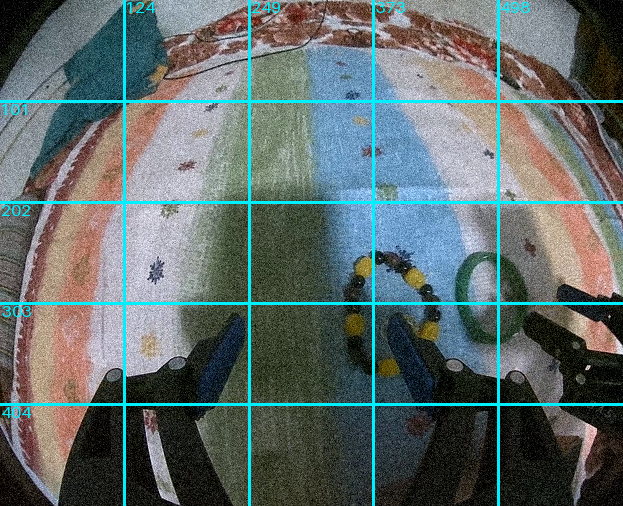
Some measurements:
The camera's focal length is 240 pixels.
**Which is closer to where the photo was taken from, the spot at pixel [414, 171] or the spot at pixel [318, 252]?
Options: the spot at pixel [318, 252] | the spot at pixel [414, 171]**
the spot at pixel [318, 252]

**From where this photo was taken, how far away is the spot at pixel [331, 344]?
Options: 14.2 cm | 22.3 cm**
14.2 cm

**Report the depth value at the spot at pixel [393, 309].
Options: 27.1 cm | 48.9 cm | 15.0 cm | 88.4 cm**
15.0 cm

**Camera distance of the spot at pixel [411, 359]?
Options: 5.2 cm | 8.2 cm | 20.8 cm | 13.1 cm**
8.2 cm

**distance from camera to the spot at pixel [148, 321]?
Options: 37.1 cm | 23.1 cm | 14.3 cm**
14.3 cm

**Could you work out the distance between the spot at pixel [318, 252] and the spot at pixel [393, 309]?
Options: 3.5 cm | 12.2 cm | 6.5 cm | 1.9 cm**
6.5 cm

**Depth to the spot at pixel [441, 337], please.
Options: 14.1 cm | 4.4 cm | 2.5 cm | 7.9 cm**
14.1 cm

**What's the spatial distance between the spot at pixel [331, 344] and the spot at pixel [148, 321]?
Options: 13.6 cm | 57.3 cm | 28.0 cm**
13.6 cm

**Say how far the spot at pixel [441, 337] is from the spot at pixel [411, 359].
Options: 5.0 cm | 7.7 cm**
7.7 cm

